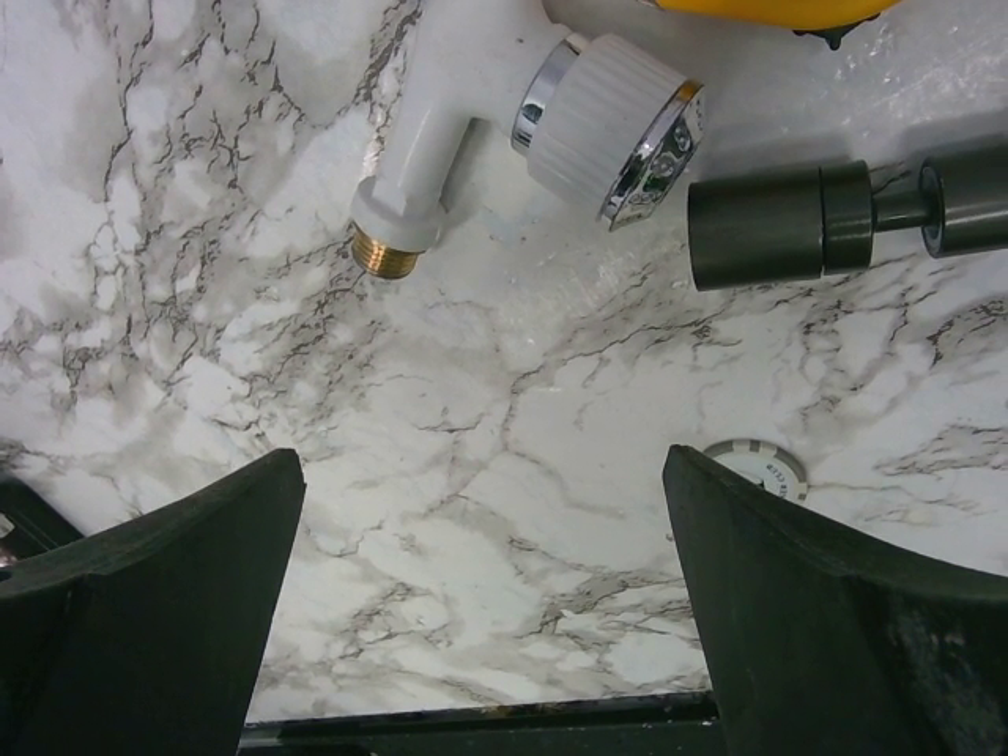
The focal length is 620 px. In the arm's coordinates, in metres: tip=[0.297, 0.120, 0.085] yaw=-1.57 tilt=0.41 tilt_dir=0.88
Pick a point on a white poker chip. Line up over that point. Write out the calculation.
White poker chip: at (761, 463)
Where the gripper would land: (558, 320)
Gap right in the image: about 0.074 m
Gap up in the image: about -0.044 m
Image right, in the arm's axes = (cos(yaw), sin(yaw)) = (cos(-1.57), sin(-1.57)) = (0.001, -1.000)
Image up, in the arm's axes = (-sin(yaw), cos(yaw)) = (1.000, 0.001)
Move = gap right * image right + gap up * image up = 0.074 * (0.001, -1.000) + (-0.044) * (1.000, 0.001) = (-0.044, -0.074) m
Target = tip + move = (0.297, 0.120) + (-0.044, -0.074) = (0.253, 0.046) m
Length of the move = sqrt((-0.044)^2 + (-0.074)^2) = 0.086 m
Already lined up (within 0.02 m)? 0.086 >= 0.02, so no
